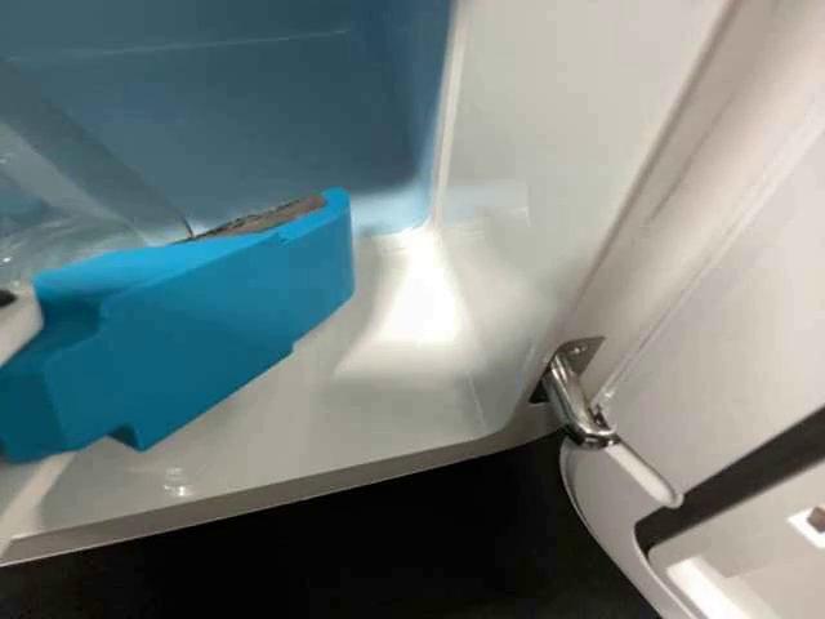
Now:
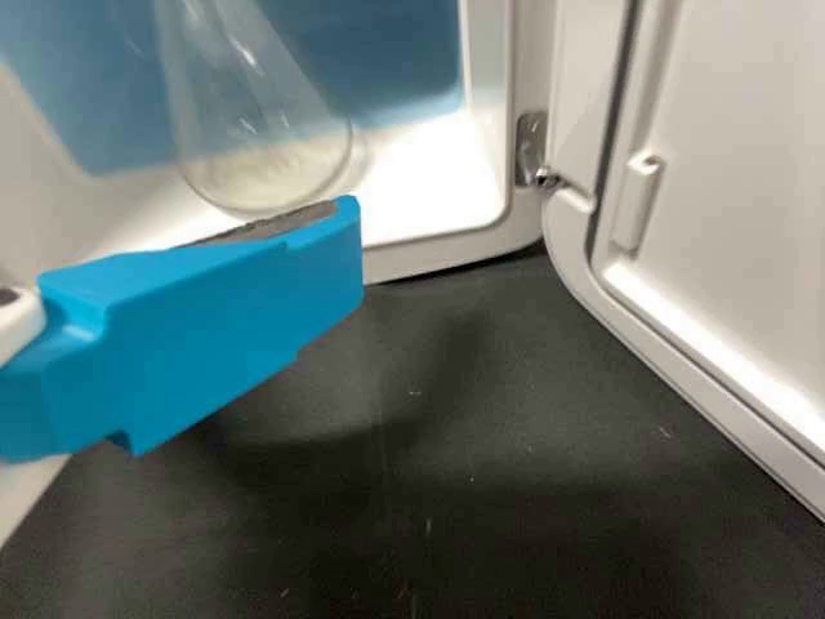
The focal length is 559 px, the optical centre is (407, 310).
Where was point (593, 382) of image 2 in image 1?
out of view
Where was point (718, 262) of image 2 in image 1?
out of view
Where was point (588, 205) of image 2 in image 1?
[663, 494]
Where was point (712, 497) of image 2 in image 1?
out of view
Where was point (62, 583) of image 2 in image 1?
out of view
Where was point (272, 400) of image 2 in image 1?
out of view
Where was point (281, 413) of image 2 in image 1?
out of view
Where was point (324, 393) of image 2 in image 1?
out of view
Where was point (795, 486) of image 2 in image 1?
out of view
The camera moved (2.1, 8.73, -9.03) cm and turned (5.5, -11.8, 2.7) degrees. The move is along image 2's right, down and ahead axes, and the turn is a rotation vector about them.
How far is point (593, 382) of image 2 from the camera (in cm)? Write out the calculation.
Match in image 1: out of view, so can't triangulate
Depth ≈ 22.1 cm
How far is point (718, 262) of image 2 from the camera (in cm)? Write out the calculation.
Match in image 1: out of view, so can't triangulate
Depth ≈ 17.0 cm
